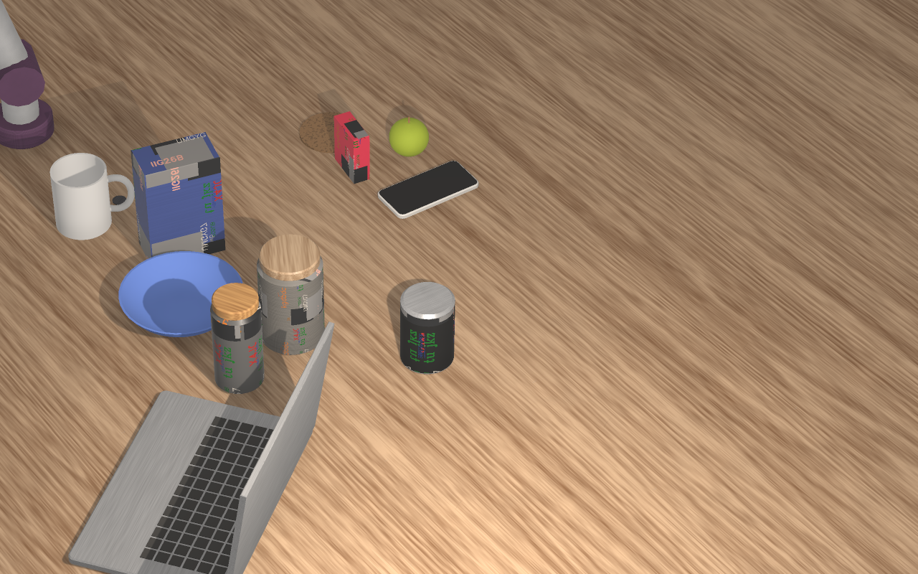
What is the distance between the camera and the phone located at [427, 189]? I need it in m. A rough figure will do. 3.7
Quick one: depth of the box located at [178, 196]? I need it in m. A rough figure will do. 3.5
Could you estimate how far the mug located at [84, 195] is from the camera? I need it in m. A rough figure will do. 3.6
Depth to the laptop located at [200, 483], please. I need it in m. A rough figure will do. 3.2
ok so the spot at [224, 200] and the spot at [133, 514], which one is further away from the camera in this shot spot at [224, 200]
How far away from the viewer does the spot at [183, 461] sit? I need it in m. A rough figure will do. 3.3
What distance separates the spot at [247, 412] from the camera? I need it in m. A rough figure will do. 3.3
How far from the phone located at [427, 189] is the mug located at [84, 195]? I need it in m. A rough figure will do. 0.5
